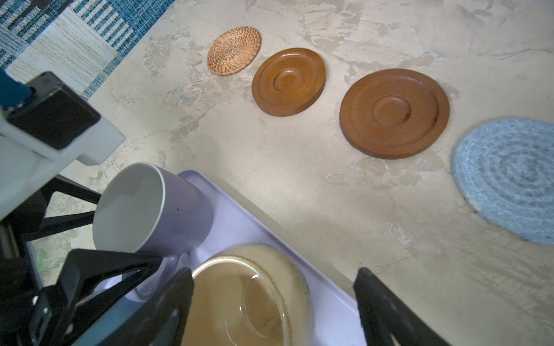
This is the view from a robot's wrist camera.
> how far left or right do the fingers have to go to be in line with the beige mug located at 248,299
Left by 2.4 centimetres.
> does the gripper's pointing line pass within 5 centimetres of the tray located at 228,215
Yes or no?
No.
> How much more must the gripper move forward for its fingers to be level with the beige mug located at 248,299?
6.1 centimetres.
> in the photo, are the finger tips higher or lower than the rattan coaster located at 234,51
Lower.
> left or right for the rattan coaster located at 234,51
Left.
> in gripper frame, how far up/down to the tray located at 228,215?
Down by 7.2 centimetres.
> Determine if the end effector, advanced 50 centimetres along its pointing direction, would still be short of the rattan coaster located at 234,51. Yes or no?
No.
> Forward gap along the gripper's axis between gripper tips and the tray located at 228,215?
13.6 centimetres.
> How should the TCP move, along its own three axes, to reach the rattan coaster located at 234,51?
Left by 6.6 centimetres, up by 10.9 centimetres and forward by 34.3 centimetres.
